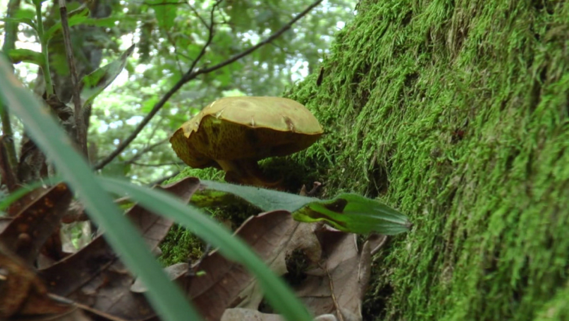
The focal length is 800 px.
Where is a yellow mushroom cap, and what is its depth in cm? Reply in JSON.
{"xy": [245, 131], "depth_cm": 40.1}
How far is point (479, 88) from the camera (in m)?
0.327
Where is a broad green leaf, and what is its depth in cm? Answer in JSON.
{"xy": [311, 208], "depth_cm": 34.3}
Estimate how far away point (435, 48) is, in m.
0.386
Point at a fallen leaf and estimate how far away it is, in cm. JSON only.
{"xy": [106, 268], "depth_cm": 30.4}
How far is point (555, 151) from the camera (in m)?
0.285
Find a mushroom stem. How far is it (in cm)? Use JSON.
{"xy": [246, 173], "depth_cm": 43.4}
